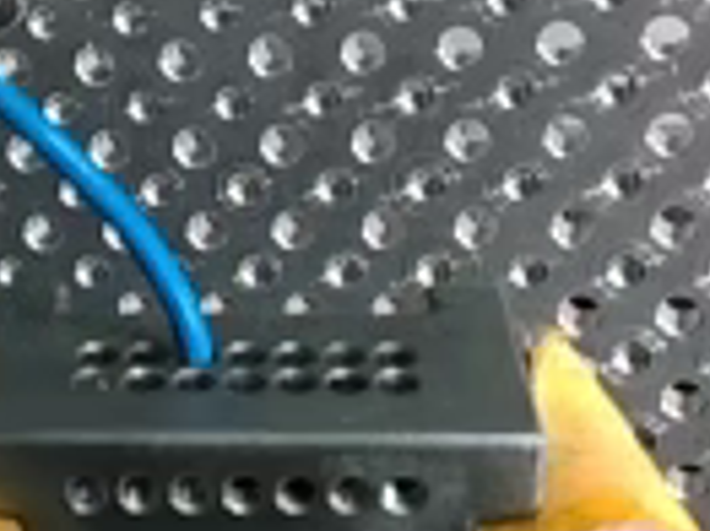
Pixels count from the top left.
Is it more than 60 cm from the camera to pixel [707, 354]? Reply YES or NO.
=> NO
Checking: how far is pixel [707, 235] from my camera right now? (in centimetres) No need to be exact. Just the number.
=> 34
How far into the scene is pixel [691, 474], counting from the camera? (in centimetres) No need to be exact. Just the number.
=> 36
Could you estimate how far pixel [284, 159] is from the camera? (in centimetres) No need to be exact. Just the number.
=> 35
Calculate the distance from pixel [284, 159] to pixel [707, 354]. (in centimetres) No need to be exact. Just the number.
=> 10
